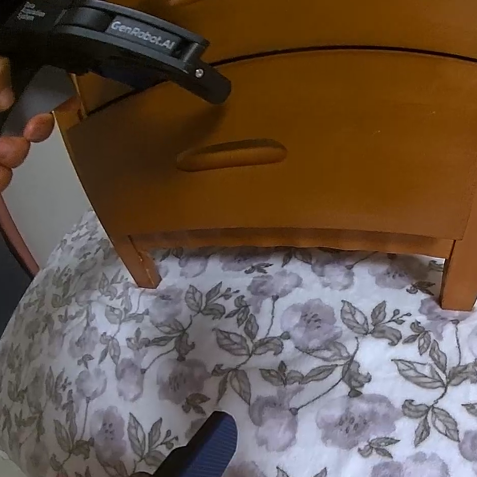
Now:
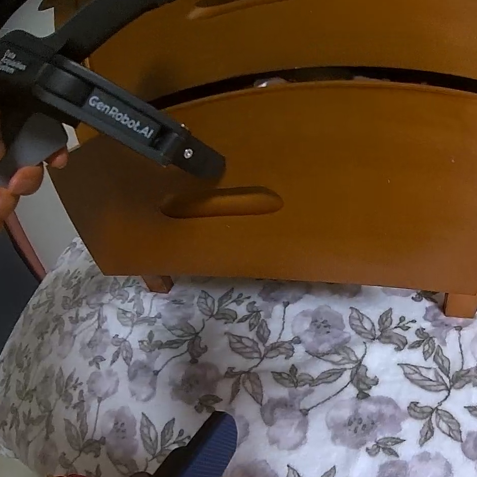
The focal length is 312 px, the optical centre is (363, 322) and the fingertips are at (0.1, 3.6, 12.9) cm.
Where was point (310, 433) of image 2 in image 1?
[300, 433]
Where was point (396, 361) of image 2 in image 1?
[390, 357]
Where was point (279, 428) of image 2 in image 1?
[268, 428]
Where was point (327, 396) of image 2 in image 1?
[317, 394]
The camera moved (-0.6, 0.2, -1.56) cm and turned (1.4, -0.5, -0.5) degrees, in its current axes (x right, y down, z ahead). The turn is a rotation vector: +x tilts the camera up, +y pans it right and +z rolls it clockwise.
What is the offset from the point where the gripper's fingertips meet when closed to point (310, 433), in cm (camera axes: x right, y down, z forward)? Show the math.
Match in image 1: (300, 433)
Lens distortion: small
With the camera's turn undone = (300, 433) rotated by (-1.4, 0.5, 0.5) degrees = (301, 441)
Shift in x = 301 - 310 = -9 px, too small to triangulate
Estimated depth: about 28.6 cm
Right of the camera: about -5.1 cm
Down from the camera: about 10.7 cm
Offset = (right, down, depth) - fingertips = (-5.1, 10.7, 28.6) - (0.1, 3.6, 12.9) = (-5.2, 7.1, 15.7) cm
Is that point where the fingertips would close? no
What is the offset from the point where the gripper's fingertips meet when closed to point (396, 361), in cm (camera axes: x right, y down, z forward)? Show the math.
Match in image 1: (390, 357)
Lens distortion: small
With the camera's turn undone = (390, 357) rotated by (-1.4, 0.5, 0.5) degrees = (392, 365)
Shift in x = 392 - 396 = -4 px, too small to triangulate
Estimated depth: about 33.4 cm
Right of the camera = (x - centre x) * depth / focal length = (396 - 363) * 33.4 / 312 = 3.5 cm
Down from the camera = (y - centre y) * depth / focal length = (361 - 322) * 33.4 / 312 = 4.2 cm
Offset = (right, down, depth) - fingertips = (3.5, 4.2, 33.4) - (0.1, 3.6, 12.9) = (3.4, 0.6, 20.5) cm
Is that point where the fingertips would close? no
